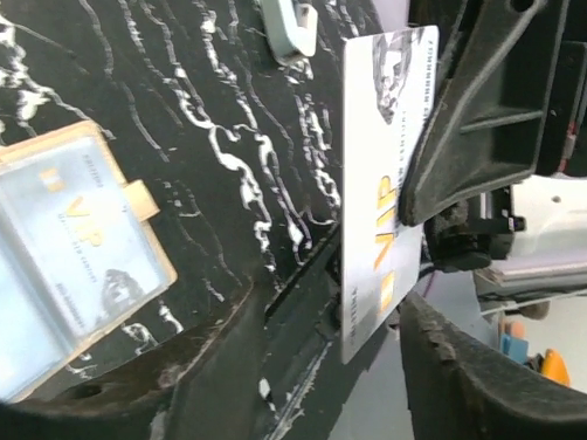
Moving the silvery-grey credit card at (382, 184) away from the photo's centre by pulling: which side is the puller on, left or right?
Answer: Right
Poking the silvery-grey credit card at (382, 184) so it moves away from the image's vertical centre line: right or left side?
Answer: Left
